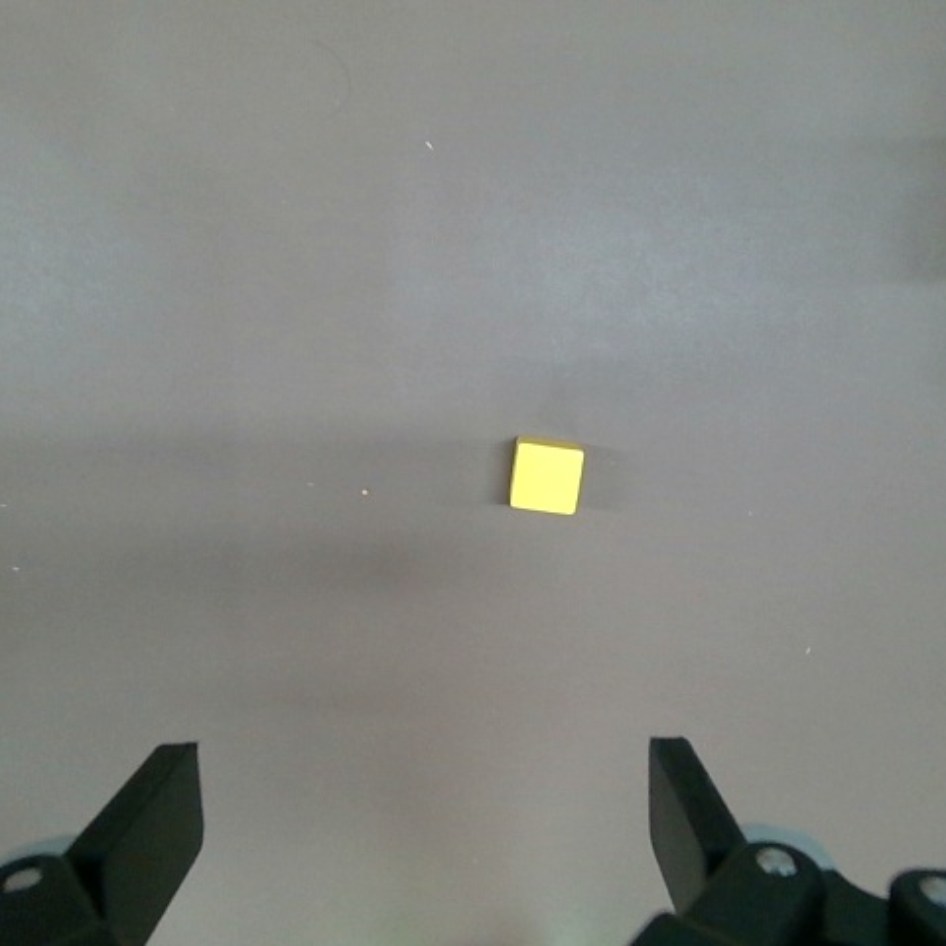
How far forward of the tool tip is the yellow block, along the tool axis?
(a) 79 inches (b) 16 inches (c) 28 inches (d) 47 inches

b

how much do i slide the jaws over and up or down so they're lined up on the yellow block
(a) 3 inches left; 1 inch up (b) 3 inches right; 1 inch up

b

